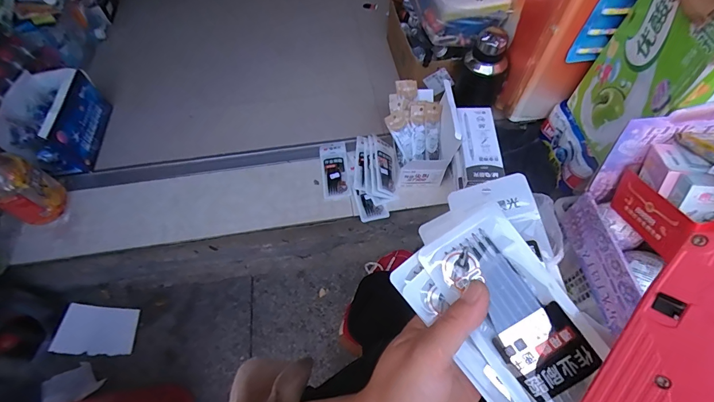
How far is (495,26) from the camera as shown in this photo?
2.528 ft

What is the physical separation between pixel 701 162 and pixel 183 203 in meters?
0.923

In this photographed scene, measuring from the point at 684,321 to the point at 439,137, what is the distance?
639 mm

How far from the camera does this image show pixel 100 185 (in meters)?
0.771

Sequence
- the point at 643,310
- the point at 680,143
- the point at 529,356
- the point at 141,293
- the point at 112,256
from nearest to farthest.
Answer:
the point at 643,310 < the point at 529,356 < the point at 680,143 < the point at 112,256 < the point at 141,293

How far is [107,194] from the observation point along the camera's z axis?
0.773 m

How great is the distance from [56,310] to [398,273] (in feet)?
3.057

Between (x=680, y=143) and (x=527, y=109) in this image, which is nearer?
(x=680, y=143)

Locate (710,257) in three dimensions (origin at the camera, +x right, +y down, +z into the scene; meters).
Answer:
(0.160, 0.026, 0.156)

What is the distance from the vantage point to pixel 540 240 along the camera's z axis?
266mm

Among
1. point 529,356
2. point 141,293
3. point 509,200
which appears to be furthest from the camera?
point 141,293

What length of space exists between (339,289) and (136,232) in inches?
18.05

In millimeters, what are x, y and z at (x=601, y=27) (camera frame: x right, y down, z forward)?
(440, -312, 619)

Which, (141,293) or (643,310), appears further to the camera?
(141,293)

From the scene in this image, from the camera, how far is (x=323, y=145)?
33.56 inches

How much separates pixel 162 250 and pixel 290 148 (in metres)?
0.367

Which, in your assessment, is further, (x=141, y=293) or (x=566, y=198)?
(x=141, y=293)

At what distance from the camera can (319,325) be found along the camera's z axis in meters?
0.786

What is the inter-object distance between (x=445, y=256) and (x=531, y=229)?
86 mm

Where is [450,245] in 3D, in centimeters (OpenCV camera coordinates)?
(6.4, 3.1, 23.6)

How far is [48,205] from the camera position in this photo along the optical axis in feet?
2.324

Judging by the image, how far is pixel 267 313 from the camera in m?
0.798

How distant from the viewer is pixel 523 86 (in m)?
0.747
